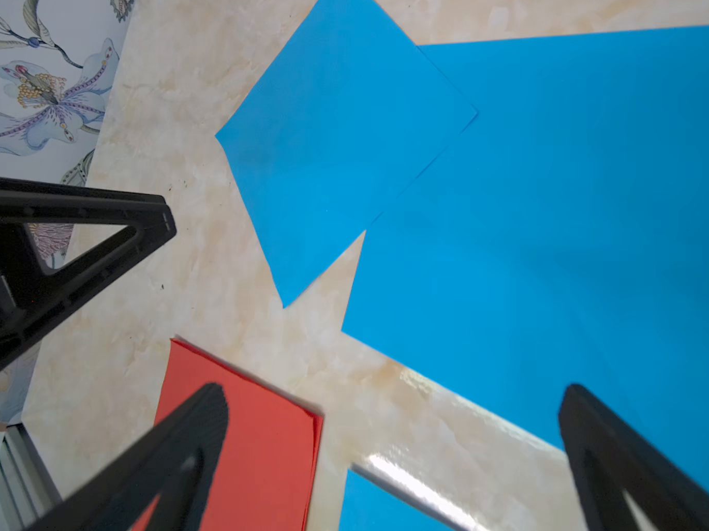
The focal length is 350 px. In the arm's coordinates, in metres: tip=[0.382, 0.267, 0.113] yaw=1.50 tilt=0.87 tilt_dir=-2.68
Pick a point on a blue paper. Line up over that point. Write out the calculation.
Blue paper: pixel (567, 257)
Where the gripper would land: (496, 367)
Error right in the picture ~ 0.039 m
Error up in the picture ~ 0.049 m
Picture right, in the arm's axes = (cos(yaw), sin(yaw)) = (cos(1.50), sin(1.50)) = (0.071, 0.997)
Picture up, in the arm's axes = (-sin(yaw), cos(yaw)) = (-0.997, 0.071)
Move = error right * picture right + error up * picture up = 0.039 * (0.071, 0.997) + 0.049 * (-0.997, 0.071) = (-0.046, 0.042) m
Goal = tip + move = (0.382, 0.267) + (-0.046, 0.042) = (0.336, 0.309) m
Length of the move = sqrt((-0.046)**2 + 0.042**2) = 0.062 m
Lined up already (within 0.02 m)? 0.062 >= 0.02, so no
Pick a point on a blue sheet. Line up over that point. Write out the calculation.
Blue sheet: pixel (374, 513)
Where the gripper would land: (496, 367)
Error right in the picture ~ -0.073 m
Error up in the picture ~ -0.077 m
Picture right, in the arm's axes = (cos(yaw), sin(yaw)) = (cos(1.50), sin(1.50)) = (0.071, 0.997)
Picture up, in the arm's axes = (-sin(yaw), cos(yaw)) = (-0.997, 0.071)
Move = error right * picture right + error up * picture up = -0.073 * (0.071, 0.997) + (-0.077) * (-0.997, 0.071) = (0.072, -0.078) m
Goal = tip + move = (0.382, 0.267) + (0.072, -0.078) = (0.454, 0.189) m
Length of the move = sqrt(0.072**2 + (-0.078)**2) = 0.106 m
Lined up already (within 0.02 m)? 0.106 >= 0.02, so no
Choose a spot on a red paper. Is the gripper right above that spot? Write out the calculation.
Red paper: pixel (264, 474)
Where the gripper would land: (496, 367)
Error right in the picture ~ -0.164 m
Error up in the picture ~ -0.077 m
Picture right, in the arm's axes = (cos(yaw), sin(yaw)) = (cos(1.50), sin(1.50)) = (0.071, 0.997)
Picture up, in the arm's axes = (-sin(yaw), cos(yaw)) = (-0.997, 0.071)
Move = error right * picture right + error up * picture up = -0.164 * (0.071, 0.997) + (-0.077) * (-0.997, 0.071) = (0.065, -0.169) m
Goal = tip + move = (0.382, 0.267) + (0.065, -0.169) = (0.447, 0.098) m
Length of the move = sqrt(0.065**2 + (-0.169)**2) = 0.181 m
Lined up (within 0.02 m)? 0.181 >= 0.02, so no
